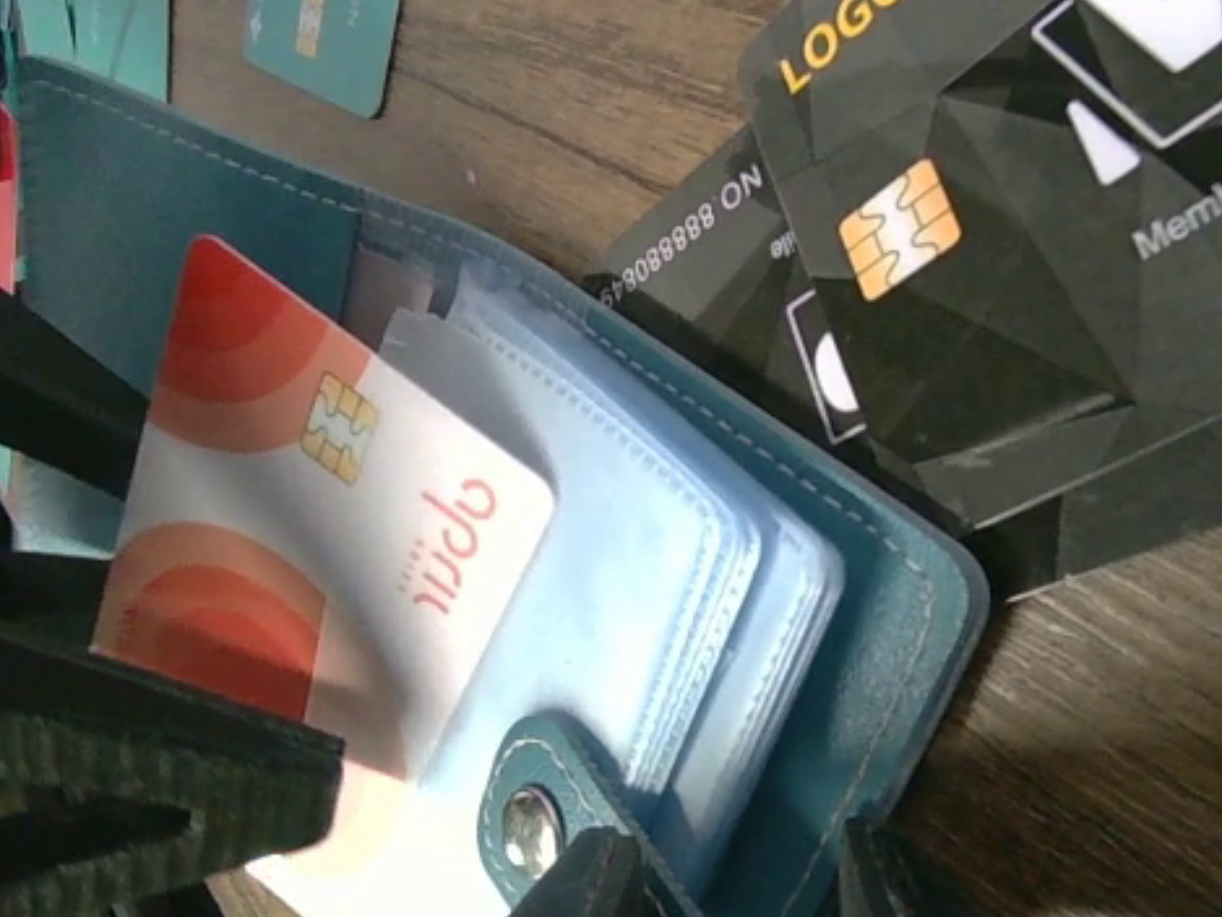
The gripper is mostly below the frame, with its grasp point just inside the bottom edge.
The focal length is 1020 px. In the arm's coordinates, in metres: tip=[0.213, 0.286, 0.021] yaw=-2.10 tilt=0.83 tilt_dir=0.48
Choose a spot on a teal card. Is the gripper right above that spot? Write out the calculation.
Teal card: at (326, 40)
Spot straight below the gripper: (741, 887)
Error right in the image: about -0.098 m
Error up in the image: about 0.110 m
Image right, in the arm's axes = (cos(yaw), sin(yaw)) = (cos(-2.10), sin(-2.10)) = (-0.505, -0.863)
Image up, in the arm's axes = (-sin(yaw), cos(yaw)) = (0.863, -0.505)
Move = error right * image right + error up * image up = -0.098 * (-0.505, -0.863) + 0.110 * (0.863, -0.505) = (0.144, 0.029) m
Target = tip + move = (0.213, 0.286) + (0.144, 0.029) = (0.357, 0.315) m
Distance to move = sqrt(0.144^2 + 0.029^2) = 0.147 m
Lined up (within 0.02 m)? 0.147 >= 0.02, so no
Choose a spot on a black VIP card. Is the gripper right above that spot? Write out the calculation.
Black VIP card: at (1121, 162)
Spot straight below the gripper: (741, 887)
Error right in the image: about 0.032 m
Error up in the image: about 0.062 m
Image right, in the arm's axes = (cos(yaw), sin(yaw)) = (cos(-2.10), sin(-2.10)) = (-0.505, -0.863)
Image up, in the arm's axes = (-sin(yaw), cos(yaw)) = (0.863, -0.505)
Move = error right * image right + error up * image up = 0.032 * (-0.505, -0.863) + 0.062 * (0.863, -0.505) = (0.037, -0.059) m
Target = tip + move = (0.213, 0.286) + (0.037, -0.059) = (0.250, 0.227) m
Distance to move = sqrt(0.037^2 + (-0.059)^2) = 0.070 m
Lined up (within 0.02 m)? 0.070 >= 0.02, so no
